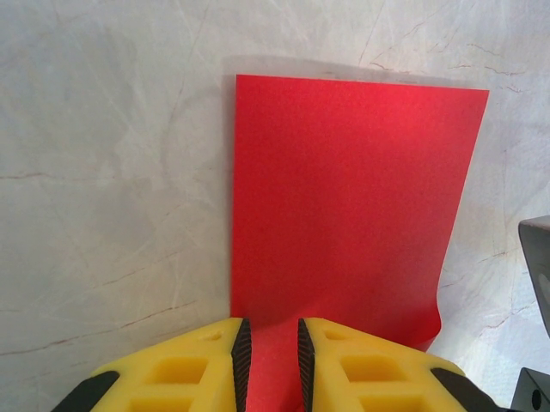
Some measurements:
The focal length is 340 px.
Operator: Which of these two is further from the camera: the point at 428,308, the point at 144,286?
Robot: Checking the point at 428,308 against the point at 144,286, the farther from the camera turns out to be the point at 428,308.
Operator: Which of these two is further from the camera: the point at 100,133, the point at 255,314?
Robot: Checking the point at 100,133 against the point at 255,314, the farther from the camera turns out to be the point at 255,314.
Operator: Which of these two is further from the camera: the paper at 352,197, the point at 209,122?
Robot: Checking the paper at 352,197 against the point at 209,122, the farther from the camera turns out to be the paper at 352,197.
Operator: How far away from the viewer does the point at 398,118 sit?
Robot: The photo places the point at 398,118 at a depth of 99 millimetres.
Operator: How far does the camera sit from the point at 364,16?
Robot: From the lens, the point at 364,16 is about 85 millimetres away.
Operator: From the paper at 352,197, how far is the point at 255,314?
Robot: Measured point to point, the paper at 352,197 and the point at 255,314 are 43 millimetres apart.
